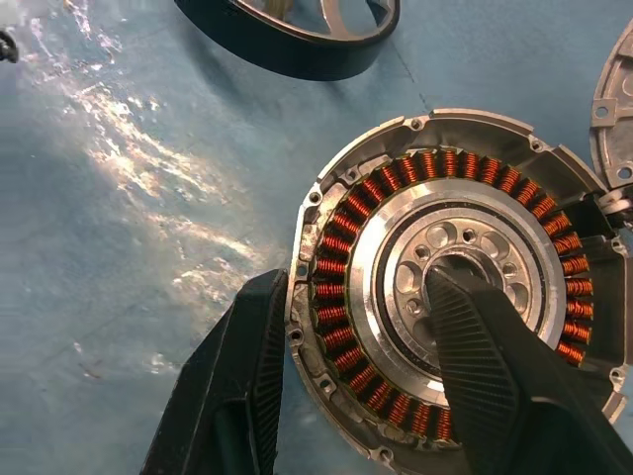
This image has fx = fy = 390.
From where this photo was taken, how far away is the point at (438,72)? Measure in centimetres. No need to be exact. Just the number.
16
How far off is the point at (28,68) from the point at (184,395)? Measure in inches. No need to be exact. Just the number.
5
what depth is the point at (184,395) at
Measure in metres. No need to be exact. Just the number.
0.06
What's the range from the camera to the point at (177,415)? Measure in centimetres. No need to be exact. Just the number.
6
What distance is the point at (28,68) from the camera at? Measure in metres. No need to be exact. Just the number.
0.13
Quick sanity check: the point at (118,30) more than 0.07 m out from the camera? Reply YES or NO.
YES
